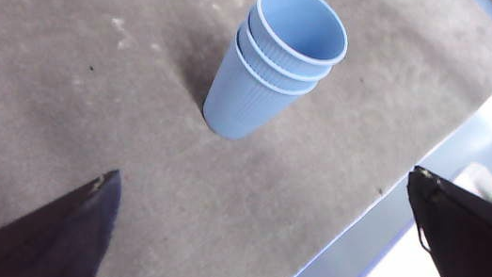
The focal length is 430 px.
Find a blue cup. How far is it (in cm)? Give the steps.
Pixel: (288, 81)
Edges: (237, 37), (303, 89)
Size in pixels = sqrt((303 - 237)^2 + (89 - 37)^2) = 84 px
True size ≈ 6.8 cm
Depth = focal length * true size / size in pixels = 430 * 6.8 / 84 = 34.8 cm
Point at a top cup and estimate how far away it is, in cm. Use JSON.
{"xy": [298, 31], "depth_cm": 38.3}
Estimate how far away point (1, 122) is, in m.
0.33
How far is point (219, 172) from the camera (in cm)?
39.9
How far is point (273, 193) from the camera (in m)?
0.41
